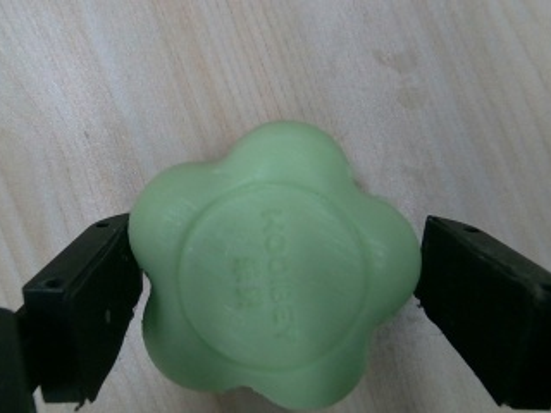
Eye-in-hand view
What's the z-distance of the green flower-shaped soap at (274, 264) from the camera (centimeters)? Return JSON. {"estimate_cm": 7.5}
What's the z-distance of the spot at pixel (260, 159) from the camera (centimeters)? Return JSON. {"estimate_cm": 7.7}
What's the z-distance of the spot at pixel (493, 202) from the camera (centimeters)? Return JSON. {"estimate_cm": 11.6}
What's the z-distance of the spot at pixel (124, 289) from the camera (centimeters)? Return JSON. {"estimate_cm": 7.8}
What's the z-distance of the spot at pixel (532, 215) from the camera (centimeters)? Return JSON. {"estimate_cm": 11.7}
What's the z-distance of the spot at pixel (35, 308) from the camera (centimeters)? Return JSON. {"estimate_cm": 5.8}
